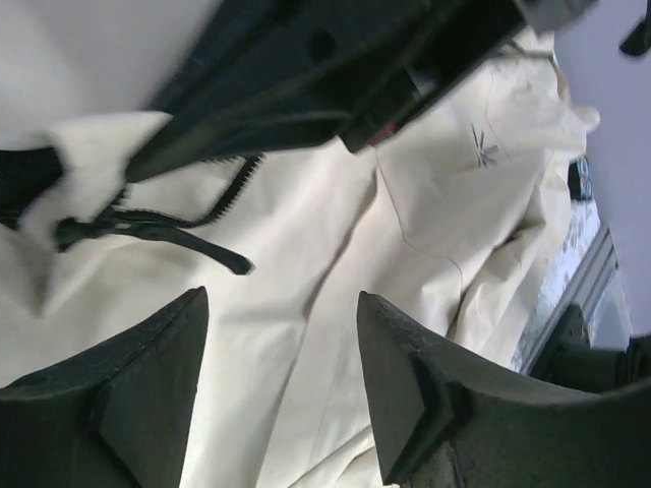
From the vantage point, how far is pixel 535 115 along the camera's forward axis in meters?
0.479

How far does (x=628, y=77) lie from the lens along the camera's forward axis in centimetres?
61.5

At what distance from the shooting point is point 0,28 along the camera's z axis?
5.82 inches

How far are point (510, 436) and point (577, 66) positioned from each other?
0.727 metres

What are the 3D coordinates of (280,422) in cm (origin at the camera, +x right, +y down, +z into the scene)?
(-2.5, 9.6, 23.1)

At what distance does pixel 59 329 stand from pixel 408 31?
0.550 ft

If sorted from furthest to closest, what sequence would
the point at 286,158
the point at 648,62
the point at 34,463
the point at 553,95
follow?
1. the point at 648,62
2. the point at 553,95
3. the point at 286,158
4. the point at 34,463

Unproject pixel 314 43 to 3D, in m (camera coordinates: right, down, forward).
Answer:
(-0.003, -0.051, 0.112)

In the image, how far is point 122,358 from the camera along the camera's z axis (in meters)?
0.083

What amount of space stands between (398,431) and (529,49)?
21.39 inches

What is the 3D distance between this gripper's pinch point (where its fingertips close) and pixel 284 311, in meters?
0.109

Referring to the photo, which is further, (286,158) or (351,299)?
(351,299)

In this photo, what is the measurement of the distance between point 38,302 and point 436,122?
1.055 feet

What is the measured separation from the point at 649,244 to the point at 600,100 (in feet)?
0.771

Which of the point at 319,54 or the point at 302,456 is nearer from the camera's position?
the point at 319,54

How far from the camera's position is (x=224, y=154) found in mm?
153

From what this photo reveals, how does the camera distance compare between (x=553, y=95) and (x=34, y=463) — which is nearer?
(x=34, y=463)

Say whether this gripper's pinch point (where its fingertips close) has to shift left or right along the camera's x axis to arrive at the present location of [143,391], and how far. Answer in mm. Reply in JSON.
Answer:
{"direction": "left", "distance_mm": 21}

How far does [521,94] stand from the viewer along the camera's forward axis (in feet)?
1.599

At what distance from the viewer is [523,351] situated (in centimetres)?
47.0

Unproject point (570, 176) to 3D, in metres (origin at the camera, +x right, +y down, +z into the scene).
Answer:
(0.322, -0.089, 0.605)

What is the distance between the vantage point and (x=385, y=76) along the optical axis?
0.131 m

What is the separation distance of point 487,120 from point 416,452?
0.415 metres

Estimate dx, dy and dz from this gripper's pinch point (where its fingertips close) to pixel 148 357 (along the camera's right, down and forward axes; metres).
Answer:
(-0.021, 0.003, -0.062)

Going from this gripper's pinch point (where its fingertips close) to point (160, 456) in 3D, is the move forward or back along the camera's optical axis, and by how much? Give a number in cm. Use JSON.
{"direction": "back", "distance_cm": 5.4}

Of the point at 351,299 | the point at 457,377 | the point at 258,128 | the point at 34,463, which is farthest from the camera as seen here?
the point at 351,299

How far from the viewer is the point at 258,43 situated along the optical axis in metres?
0.116
